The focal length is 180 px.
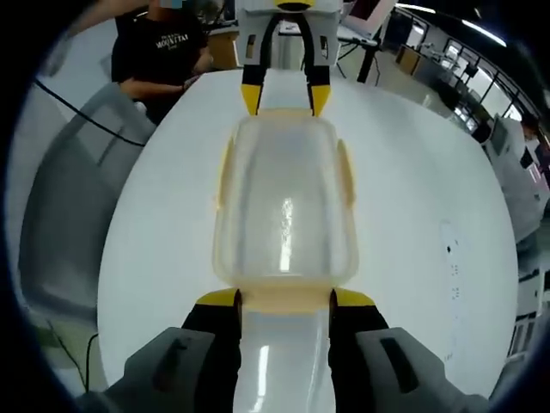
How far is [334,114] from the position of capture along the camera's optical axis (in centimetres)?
32.4

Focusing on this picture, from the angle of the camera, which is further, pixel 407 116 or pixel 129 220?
pixel 407 116

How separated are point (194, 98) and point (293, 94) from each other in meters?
0.237

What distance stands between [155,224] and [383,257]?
31.2cm

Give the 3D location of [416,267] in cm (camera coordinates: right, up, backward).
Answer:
(19.3, -8.3, -20.0)

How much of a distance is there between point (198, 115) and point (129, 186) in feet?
0.640

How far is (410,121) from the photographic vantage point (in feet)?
1.160

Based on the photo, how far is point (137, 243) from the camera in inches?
7.79

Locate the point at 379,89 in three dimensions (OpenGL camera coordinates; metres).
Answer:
(0.302, 0.371, -0.416)

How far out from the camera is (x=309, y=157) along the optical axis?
205mm

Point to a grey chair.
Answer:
(69, 198)

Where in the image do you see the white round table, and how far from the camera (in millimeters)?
(412,172), 272 millimeters

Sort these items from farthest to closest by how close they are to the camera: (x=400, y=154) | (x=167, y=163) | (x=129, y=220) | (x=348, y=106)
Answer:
1. (x=348, y=106)
2. (x=400, y=154)
3. (x=167, y=163)
4. (x=129, y=220)

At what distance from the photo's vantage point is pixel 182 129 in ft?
0.958

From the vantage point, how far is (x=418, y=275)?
0.194 metres

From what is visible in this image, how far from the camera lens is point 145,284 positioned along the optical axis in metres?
0.176

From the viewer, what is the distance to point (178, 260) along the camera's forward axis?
0.195m

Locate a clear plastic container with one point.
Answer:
[285, 206]

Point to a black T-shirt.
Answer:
(168,52)

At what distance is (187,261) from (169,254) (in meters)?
0.029

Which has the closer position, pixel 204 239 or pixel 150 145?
pixel 204 239
